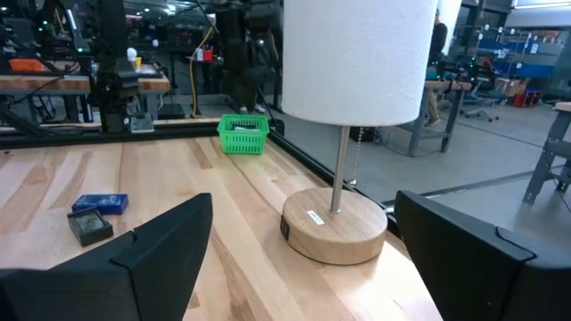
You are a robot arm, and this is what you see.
Q1. How much larger is the depth of the point at (x=501, y=47) than that of the point at (x=150, y=90)? (Unit: m)
A1. approximately 3.16 m

Q2. Is the point at (x=199, y=160) located more distant from the camera compared to the point at (x=223, y=204)?
A2. yes

Q3. the camera and the point at (x=422, y=172) less than 1 m apart?
A3. no

Q4. Along the viewing direction, how far away is the point at (x=513, y=134)? (Unit: m)
A4. approximately 4.45 m

Q5. depth from camera for the point at (x=347, y=217)
(Unit: m)
A5. approximately 0.38 m

Q6. I want to know how far the point at (x=199, y=160) is from the point at (x=501, y=47). (Unit: m)
A6. approximately 5.84 m

Q7. Let me check the distance from the point at (x=422, y=172) to the point at (x=513, y=134). (Unit: m)
A7. approximately 2.73 m

